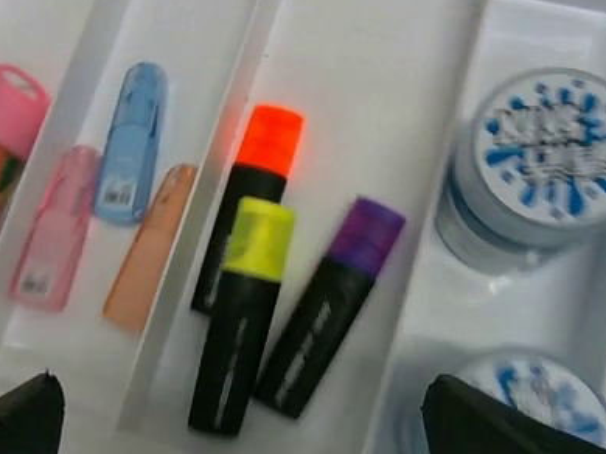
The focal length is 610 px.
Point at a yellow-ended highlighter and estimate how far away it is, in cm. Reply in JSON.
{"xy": [252, 269], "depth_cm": 26.2}
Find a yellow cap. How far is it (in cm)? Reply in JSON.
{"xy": [263, 223], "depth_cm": 26.5}
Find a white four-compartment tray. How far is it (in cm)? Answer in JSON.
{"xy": [376, 27], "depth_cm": 30.7}
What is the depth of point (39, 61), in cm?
32.6
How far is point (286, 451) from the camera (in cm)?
27.4
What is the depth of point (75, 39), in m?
0.326
